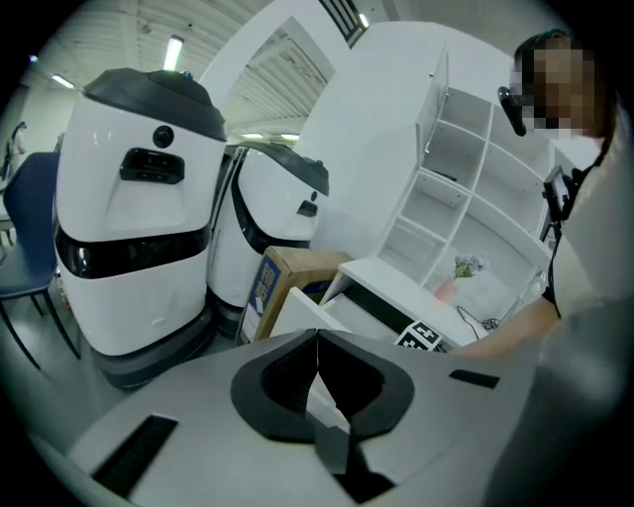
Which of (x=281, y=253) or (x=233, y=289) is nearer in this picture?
(x=281, y=253)

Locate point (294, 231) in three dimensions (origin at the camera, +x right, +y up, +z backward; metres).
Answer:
(-0.104, 0.118, -0.749)

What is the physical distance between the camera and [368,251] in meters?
0.952

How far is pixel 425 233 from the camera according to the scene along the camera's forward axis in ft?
1.907

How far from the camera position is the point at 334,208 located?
1.073 metres

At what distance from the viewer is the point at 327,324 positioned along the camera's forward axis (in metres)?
0.213

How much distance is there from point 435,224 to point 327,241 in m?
0.718

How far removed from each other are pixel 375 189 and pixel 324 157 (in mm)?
524

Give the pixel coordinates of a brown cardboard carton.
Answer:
(287,286)

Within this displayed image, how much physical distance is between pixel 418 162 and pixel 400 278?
0.532 metres

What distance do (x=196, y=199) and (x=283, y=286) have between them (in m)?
0.385

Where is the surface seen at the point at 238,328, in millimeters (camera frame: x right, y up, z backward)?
(-399, -384, -682)

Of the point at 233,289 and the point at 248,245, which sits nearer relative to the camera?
the point at 248,245

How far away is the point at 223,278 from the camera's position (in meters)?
0.683

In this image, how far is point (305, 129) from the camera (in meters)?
1.196

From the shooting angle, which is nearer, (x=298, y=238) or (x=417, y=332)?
(x=417, y=332)

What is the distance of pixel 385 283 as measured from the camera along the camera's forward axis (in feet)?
1.473

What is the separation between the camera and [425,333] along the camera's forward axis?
226mm
